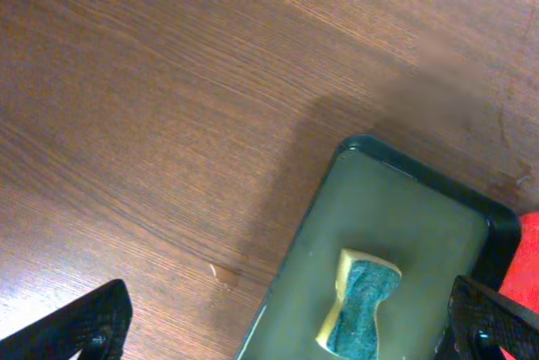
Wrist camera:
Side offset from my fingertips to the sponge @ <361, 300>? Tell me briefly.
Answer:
Estimate: 64 millimeters to the right.
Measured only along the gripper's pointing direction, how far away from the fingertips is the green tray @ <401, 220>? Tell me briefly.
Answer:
203 millimeters forward.
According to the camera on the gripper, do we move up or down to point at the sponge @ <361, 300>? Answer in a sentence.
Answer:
That's a move down.
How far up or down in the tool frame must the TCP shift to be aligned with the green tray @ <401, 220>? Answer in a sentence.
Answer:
The up/down move of the end effector in its own frame that lines it up with the green tray @ <401, 220> is 106 millimeters down.
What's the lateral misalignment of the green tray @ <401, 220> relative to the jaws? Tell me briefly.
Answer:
For the green tray @ <401, 220>: 110 millimeters to the right.
